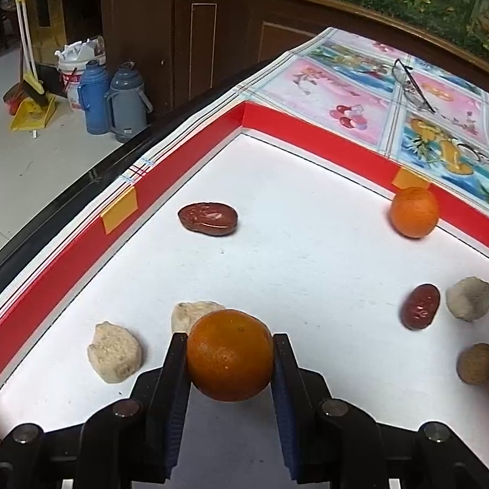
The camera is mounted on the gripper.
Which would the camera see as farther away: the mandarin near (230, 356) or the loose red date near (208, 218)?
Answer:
The loose red date
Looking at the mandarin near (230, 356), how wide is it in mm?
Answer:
26 millimeters
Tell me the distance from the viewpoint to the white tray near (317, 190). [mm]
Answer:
207 millimeters
